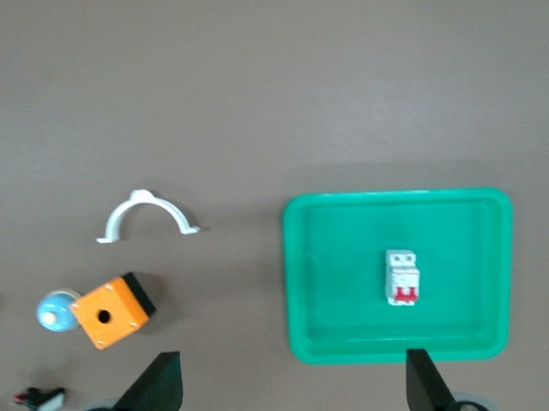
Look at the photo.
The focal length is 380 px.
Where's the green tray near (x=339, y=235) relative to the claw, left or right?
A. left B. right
B

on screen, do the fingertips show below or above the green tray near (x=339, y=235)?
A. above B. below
B

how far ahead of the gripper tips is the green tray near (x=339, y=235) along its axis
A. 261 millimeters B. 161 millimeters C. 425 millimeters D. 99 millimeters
C

